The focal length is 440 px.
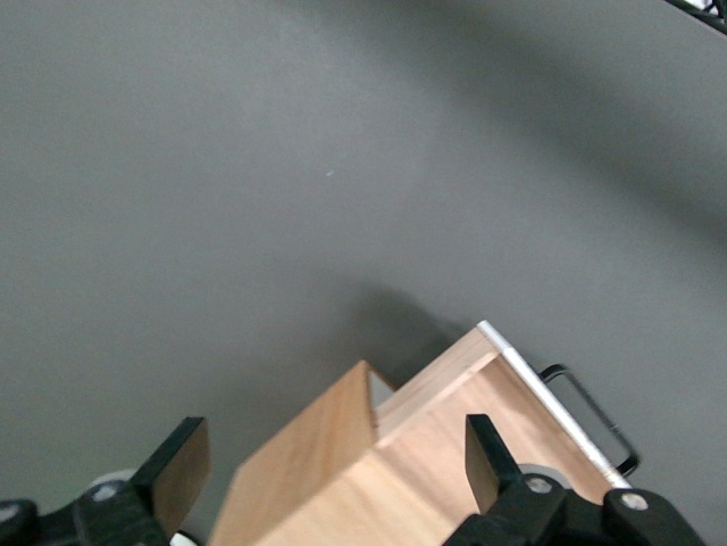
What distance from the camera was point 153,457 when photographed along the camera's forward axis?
0.402ft

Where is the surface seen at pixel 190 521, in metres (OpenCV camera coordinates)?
(-0.277, 0.382, 0.684)

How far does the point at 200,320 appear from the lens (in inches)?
23.52

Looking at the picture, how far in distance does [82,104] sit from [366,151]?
0.346m

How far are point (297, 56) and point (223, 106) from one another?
10.6 centimetres

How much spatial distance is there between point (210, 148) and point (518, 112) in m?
0.380

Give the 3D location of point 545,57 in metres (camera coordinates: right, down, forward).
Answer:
(0.212, -0.261, 0.518)

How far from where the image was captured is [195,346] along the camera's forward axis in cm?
60.7

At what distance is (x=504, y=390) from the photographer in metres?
0.492

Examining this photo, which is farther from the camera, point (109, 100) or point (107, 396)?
point (107, 396)

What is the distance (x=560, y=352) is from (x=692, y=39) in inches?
16.27

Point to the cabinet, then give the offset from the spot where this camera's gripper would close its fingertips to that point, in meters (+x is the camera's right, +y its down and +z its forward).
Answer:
(341, 478), offset (-0.014, 0.127, 0.251)

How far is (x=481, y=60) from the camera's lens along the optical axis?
519 millimetres

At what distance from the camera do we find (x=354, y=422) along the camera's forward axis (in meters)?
0.482

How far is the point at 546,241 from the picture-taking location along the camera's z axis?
576mm

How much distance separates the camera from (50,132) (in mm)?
531

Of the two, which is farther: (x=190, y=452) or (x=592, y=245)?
(x=592, y=245)
